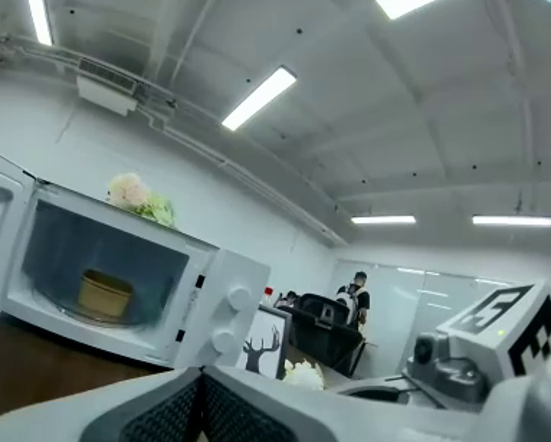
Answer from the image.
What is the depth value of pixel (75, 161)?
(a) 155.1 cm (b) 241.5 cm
(b)
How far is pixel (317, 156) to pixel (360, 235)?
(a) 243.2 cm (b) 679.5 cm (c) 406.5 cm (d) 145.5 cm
(a)
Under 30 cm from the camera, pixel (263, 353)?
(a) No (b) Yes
(a)
